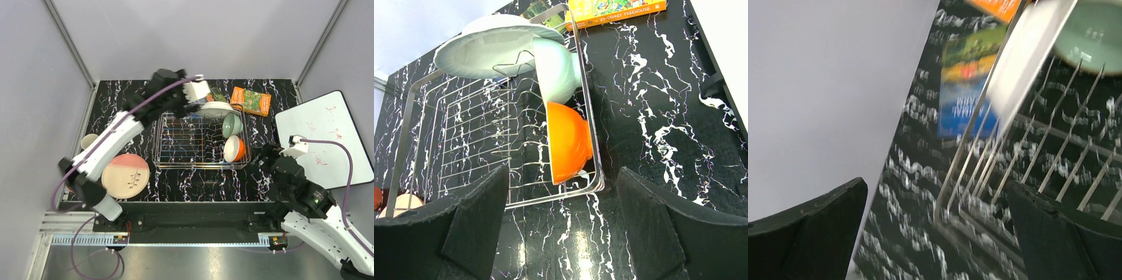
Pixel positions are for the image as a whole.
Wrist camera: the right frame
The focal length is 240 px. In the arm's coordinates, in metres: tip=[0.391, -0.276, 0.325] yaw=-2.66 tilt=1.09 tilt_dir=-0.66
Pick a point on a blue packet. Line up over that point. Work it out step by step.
Blue packet: at (967, 92)
Where the gripper would land: (1056, 174)
Gap right in the picture ≈ -0.160 m
Gap up in the picture ≈ 0.162 m
Picture right, in the arm's axes = (cos(yaw), sin(yaw)) = (cos(-2.66), sin(-2.66)) = (-0.886, -0.463)
Picture up, in the arm's axes = (-sin(yaw), cos(yaw)) = (0.463, -0.886)
Move = gap right × picture right + gap up × picture up = -0.160 × (-0.886, -0.463) + 0.162 × (0.463, -0.886) = (0.217, -0.069) m
Target = tip + move = (0.391, -0.276) + (0.217, -0.069) = (0.608, -0.345) m
Length of the move = √(0.217² + (-0.069)²) = 0.228 m
Lined up before moving (within 0.02 m)? 0.228 ≥ 0.02, so no
